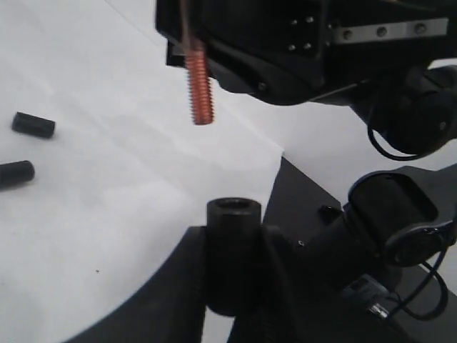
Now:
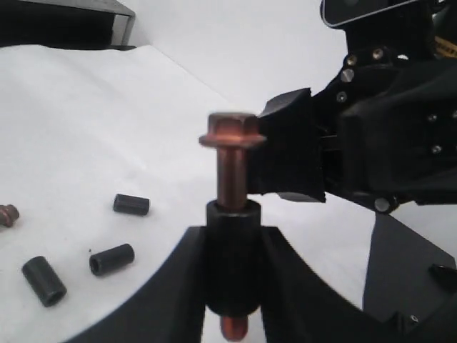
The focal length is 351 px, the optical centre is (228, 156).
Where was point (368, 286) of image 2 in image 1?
[267, 219]
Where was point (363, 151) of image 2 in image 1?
moved
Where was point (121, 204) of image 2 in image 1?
[20, 122]
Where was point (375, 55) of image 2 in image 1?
moved
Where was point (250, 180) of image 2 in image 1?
moved
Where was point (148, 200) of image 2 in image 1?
[53, 122]
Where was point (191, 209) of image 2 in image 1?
[101, 137]
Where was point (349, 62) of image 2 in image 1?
moved
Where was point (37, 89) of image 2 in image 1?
out of view
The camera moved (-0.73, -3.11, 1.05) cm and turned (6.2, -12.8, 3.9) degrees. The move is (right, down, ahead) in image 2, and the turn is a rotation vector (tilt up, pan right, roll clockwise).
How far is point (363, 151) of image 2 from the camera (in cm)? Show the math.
Match in image 1: it moved, so can't triangulate
Depth ≈ 10.0 cm
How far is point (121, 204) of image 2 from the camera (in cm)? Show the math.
Match in image 1: (20, 122)
Lens distortion: small
Corrected for the turn = (20, 122) rotated by (-6.2, 12.8, -3.9) degrees = (115, 172)
Disparity in y = 172 - 204 = -32 px
Pixels from centre = 172 - 156 = 16 px
Depth = (focal length * move down - pixels from centre * move ahead) / disparity = (351 * (-3.11) - 16 * 1.05) / (-32) = (-1091.61 - 16.8) / (-32) = -1108.41 / (-32) = 34.6 cm
